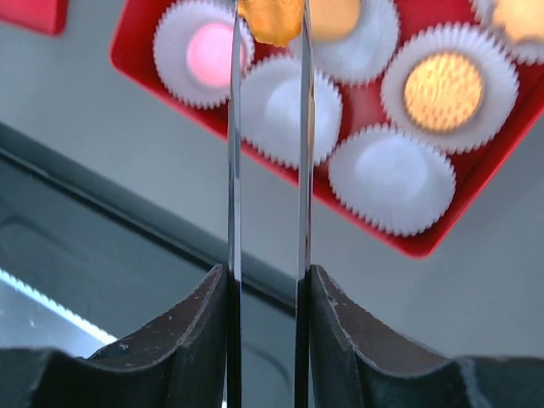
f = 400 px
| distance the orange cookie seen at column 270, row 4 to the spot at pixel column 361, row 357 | 125 mm |
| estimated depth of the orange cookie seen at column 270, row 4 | 144 mm |
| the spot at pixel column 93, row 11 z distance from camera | 340 mm |
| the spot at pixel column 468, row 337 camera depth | 299 mm |
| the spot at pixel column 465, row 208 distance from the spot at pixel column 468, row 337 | 133 mm |
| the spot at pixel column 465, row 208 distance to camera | 222 mm |
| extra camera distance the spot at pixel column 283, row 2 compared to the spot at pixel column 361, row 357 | 79 mm |
